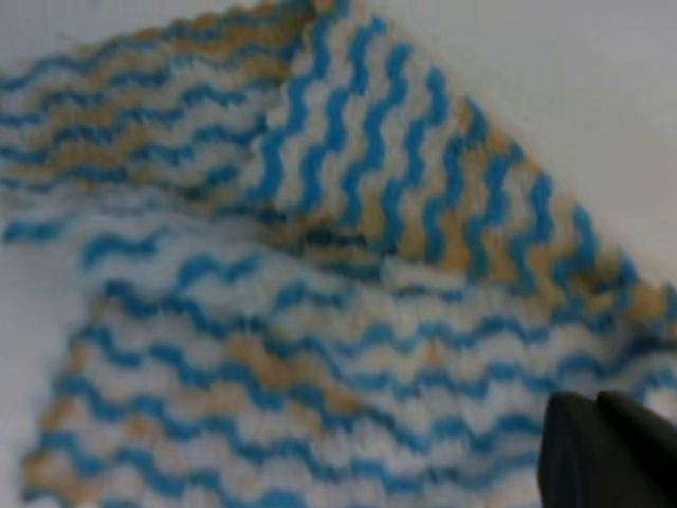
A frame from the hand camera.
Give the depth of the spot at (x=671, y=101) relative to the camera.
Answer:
25.6 centimeters
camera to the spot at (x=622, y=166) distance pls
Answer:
24.8 centimeters
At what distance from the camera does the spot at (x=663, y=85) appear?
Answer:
25.8 centimeters
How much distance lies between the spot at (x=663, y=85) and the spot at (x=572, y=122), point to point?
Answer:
4.2 centimeters
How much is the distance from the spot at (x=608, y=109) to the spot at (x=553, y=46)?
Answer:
3.4 centimeters
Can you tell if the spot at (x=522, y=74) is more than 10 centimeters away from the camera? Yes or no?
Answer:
Yes
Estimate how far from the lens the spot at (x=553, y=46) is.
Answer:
26.0 centimeters
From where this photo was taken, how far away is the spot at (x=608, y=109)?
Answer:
25.4 centimeters
